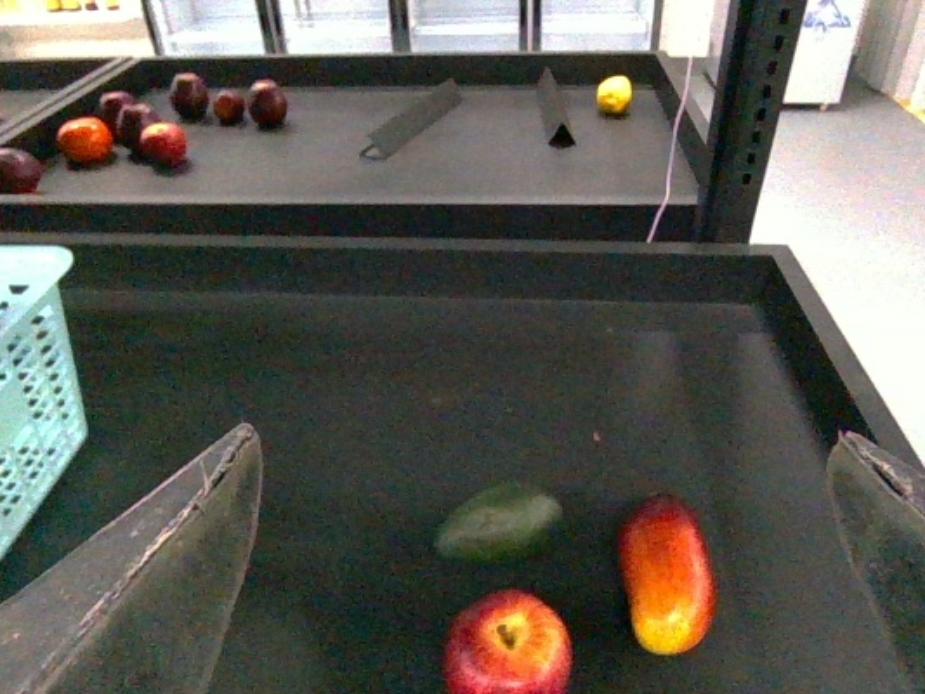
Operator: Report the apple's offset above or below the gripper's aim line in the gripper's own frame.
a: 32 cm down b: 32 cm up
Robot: a: 32 cm down
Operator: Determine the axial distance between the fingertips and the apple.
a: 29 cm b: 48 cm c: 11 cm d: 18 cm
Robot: d: 18 cm
